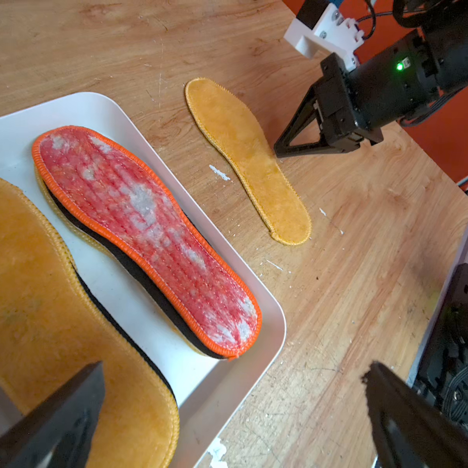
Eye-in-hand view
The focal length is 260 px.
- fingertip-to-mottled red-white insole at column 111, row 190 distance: 177 mm.
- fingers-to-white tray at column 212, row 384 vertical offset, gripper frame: Down 115 mm.
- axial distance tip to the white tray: 73 mm.
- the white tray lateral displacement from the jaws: Left 15 mm.
